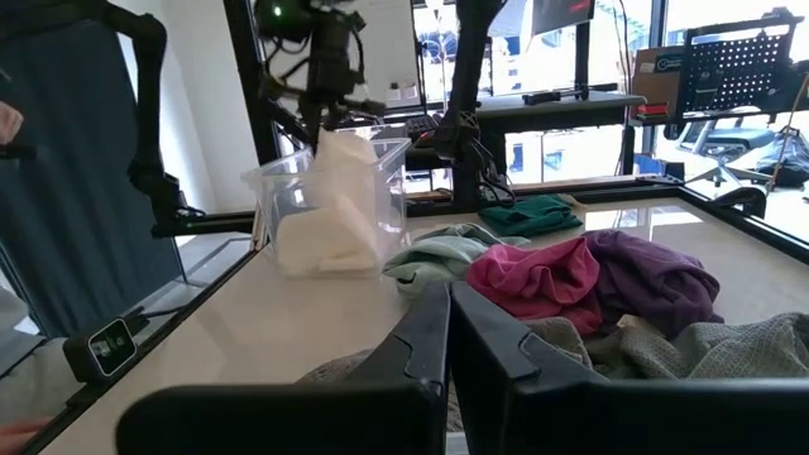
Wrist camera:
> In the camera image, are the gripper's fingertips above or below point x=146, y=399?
above
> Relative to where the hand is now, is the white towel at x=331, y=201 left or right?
left
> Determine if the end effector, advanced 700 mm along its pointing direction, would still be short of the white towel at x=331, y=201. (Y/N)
N
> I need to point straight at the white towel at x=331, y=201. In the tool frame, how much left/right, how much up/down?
left: 114 mm, down: 99 mm
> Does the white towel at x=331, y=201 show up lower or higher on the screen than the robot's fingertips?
higher
